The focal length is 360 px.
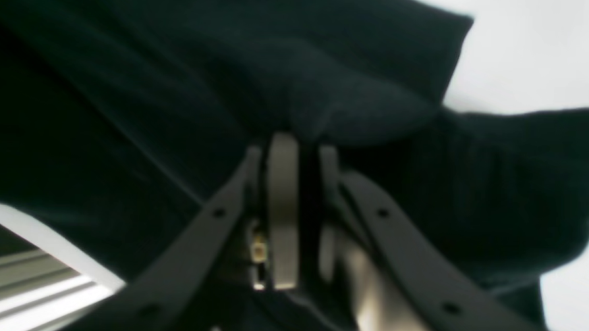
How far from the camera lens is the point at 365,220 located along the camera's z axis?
7.8cm

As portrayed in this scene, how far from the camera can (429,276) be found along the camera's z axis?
0.206ft

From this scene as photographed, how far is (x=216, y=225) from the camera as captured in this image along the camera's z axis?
0.078m

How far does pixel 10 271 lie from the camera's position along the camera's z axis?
306mm

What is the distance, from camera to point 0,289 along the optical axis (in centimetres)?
28.4

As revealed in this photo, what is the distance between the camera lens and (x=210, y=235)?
75 mm

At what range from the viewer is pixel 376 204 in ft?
0.276

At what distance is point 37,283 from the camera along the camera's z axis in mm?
312

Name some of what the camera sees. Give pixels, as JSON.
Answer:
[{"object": "T-shirt", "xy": [145, 74]}]
